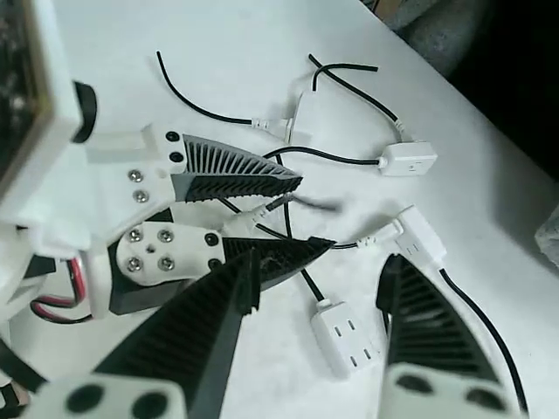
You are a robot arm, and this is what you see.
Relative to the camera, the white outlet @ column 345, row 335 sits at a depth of twenty-nine centimetres.
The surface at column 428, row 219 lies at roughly thirty-seven centimetres from the camera.
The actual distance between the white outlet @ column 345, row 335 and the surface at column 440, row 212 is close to seventeen centimetres.
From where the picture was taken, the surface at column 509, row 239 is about thirty-eight centimetres away.
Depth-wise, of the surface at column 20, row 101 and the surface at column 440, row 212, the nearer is the surface at column 20, row 101.
